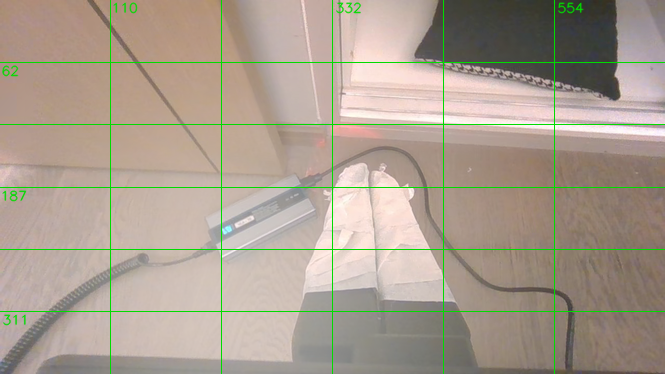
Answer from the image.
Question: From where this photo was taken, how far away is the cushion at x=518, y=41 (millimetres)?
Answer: 788

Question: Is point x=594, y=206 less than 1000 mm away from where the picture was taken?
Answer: Yes

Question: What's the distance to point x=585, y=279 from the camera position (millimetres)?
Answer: 708

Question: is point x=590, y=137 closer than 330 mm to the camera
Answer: No

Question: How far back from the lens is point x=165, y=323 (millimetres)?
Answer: 714

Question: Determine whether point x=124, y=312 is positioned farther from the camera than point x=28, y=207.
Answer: No

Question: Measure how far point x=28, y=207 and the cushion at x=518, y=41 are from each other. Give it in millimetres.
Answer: 1274

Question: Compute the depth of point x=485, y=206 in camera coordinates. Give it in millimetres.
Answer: 787

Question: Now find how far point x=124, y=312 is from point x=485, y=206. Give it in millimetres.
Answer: 845

